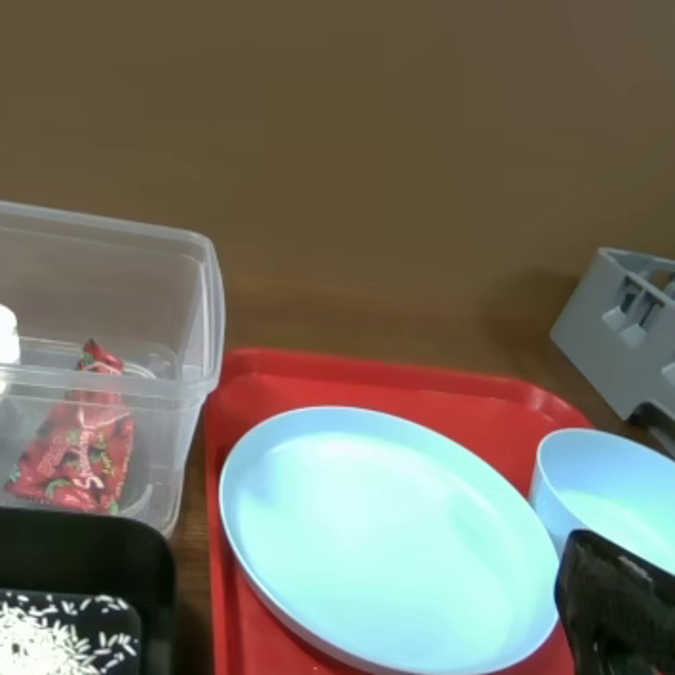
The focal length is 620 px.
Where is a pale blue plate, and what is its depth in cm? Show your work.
Location: (390, 542)
Edges: (225, 464), (551, 628)
Apparent span = sqrt((551 - 225)^2 + (628 - 464)^2) = 365 px
Physical span ≈ 18.1 cm
Depth = focal length * physical span / apparent span = 620 * 18.1 / 365 = 30.7 cm
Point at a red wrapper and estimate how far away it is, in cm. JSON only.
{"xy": [69, 474], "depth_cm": 31.9}
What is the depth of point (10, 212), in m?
0.384
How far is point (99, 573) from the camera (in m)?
0.273
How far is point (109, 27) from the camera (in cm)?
50.7
